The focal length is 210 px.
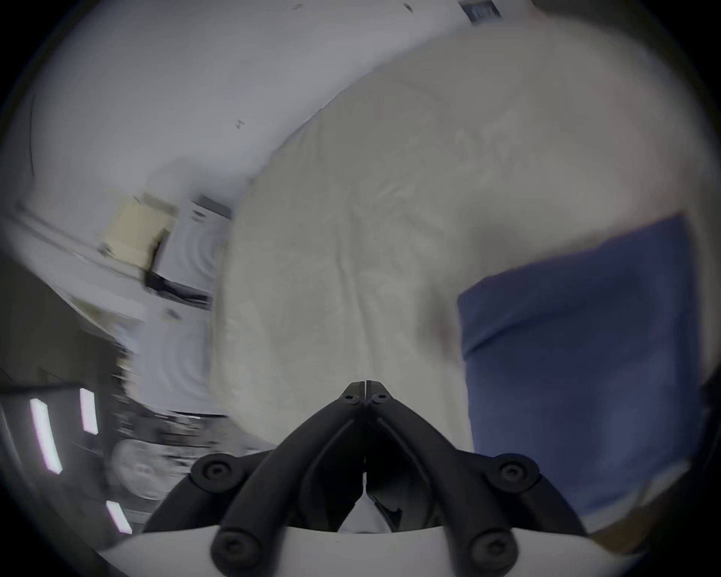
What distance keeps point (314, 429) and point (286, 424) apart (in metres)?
0.266

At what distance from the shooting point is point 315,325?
0.258 m

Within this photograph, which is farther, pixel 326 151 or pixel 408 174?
pixel 326 151

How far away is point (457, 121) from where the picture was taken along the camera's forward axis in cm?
19.0

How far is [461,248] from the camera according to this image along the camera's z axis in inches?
6.30

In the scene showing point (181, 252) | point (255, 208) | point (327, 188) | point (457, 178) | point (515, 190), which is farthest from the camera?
point (181, 252)

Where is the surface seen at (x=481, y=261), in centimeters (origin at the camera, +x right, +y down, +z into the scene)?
(9.2, -2.1, 14.7)

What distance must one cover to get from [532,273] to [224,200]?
5.420ft

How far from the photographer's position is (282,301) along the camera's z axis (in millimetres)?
327

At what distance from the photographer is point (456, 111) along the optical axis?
7.63 inches

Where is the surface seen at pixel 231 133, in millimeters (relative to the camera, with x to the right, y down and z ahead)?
(-689, -830, 795)

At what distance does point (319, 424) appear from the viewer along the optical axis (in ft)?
0.225

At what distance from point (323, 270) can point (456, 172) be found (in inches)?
7.63

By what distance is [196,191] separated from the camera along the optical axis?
1084 millimetres

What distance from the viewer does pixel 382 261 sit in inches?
8.31

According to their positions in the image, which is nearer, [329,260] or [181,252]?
[329,260]

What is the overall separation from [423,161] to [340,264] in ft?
0.513

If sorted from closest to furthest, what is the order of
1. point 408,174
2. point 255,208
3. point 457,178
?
point 457,178 → point 408,174 → point 255,208

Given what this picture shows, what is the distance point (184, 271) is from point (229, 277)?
1.952 ft

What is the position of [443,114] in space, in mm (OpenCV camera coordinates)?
(109, -233, 207)

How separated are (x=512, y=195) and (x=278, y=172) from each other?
0.678 m

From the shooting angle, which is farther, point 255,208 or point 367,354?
point 255,208

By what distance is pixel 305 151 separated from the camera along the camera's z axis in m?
0.490
